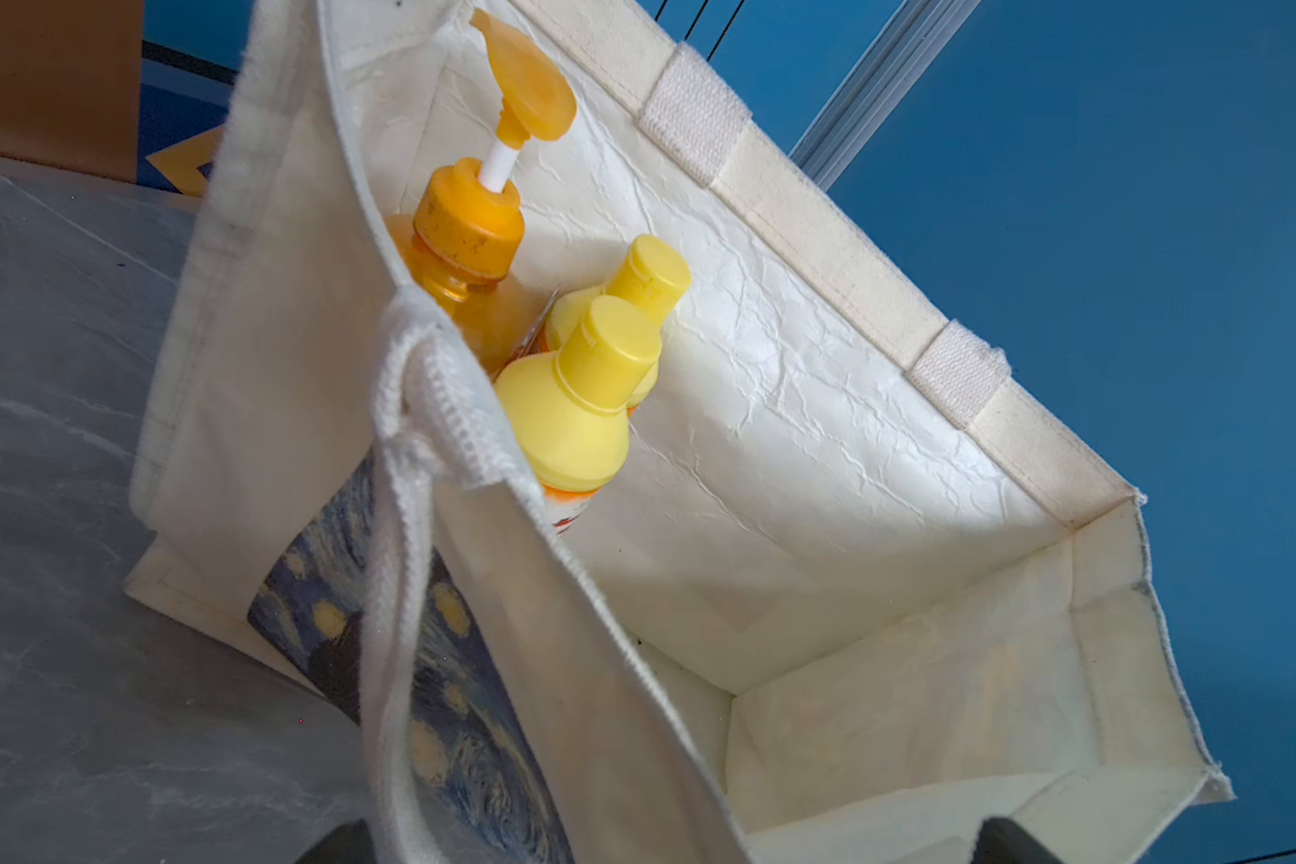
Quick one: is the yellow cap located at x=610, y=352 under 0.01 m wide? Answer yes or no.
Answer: No
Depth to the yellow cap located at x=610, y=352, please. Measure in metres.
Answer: 0.202 m
